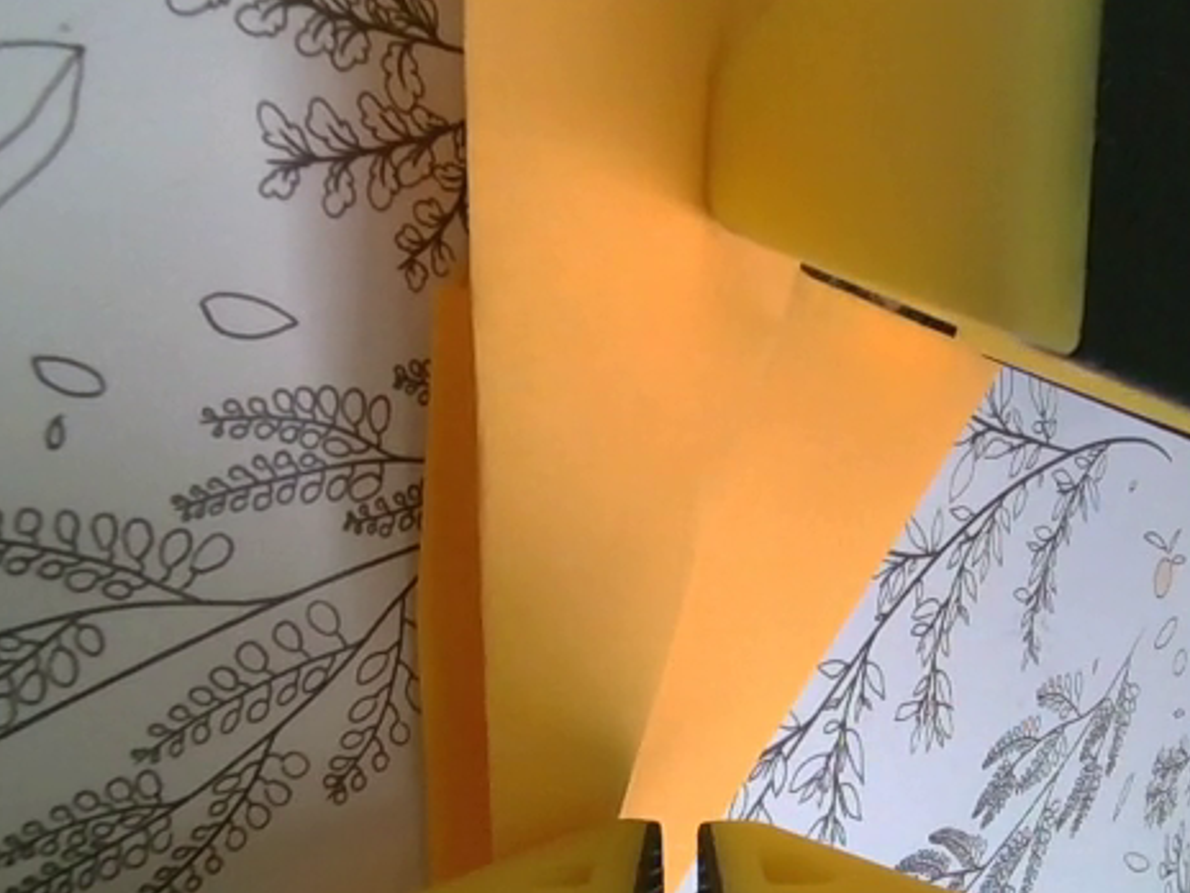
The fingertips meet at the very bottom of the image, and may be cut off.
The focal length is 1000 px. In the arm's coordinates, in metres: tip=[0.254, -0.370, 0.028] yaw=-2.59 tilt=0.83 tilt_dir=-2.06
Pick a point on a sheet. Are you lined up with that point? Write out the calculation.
Sheet: at (603, 445)
Spot straight below the gripper: (616, 834)
Offset right in the picture ≈ -0.003 m
Offset up in the picture ≈ 0.039 m
Picture right, in the arm's axes = (cos(yaw), sin(yaw)) = (cos(-2.59), sin(-2.59)) = (-0.852, -0.524)
Picture up, in the arm's axes = (-sin(yaw), cos(yaw)) = (0.524, -0.852)
Move = offset right · picture right + offset up · picture up = -0.003 · (-0.852, -0.524) + 0.039 · (0.524, -0.852) = (0.023, -0.032) m
Target = tip + move = (0.254, -0.370) + (0.023, -0.032) = (0.277, -0.402) m
Length of the move = √(0.023² + (-0.032)²) = 0.039 m
Lined up (within 0.02 m)? 0.039 ≥ 0.02, so no
